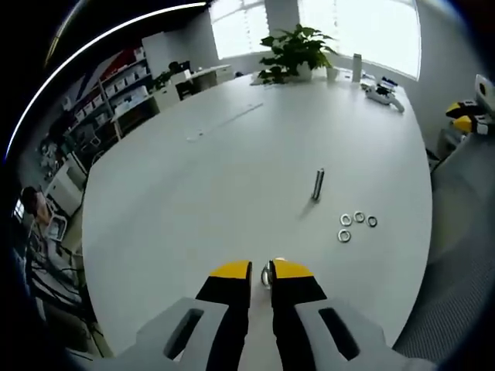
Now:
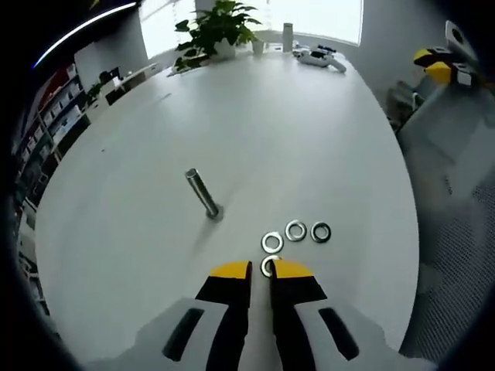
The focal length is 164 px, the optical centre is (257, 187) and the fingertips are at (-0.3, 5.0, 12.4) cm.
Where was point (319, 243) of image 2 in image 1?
[370, 226]
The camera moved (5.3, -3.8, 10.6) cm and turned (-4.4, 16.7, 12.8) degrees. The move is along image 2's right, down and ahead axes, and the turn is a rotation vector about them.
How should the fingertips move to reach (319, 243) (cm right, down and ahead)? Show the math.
In image 1: (370, 226)
Lens distortion: significant, but it mostly cancels in the depth
With the camera's turn undone = (370, 226) rotated by (4.4, -16.7, -12.8) degrees = (313, 191)
Disparity in y = 191 - 243 = -52 px
Pixels from centre = 191 - 187 = 4 px
Depth = (focal length * move down - pixels from centre * move ahead) / disparity = (164 * (-3.8) - 4 * 10.6) / (-52) = (-623.2 - 42.4) / (-52) = -665.6 / (-52) = 12.8 cm
Right of the camera ≈ 5.3 cm
Down from the camera ≈ 4.8 cm
Offset = (right, down, depth) - fingertips = (5.3, 4.8, 12.8) - (-0.3, 5.0, 12.4) = (5.6, -0.2, 0.4) cm
Between the fingers? no
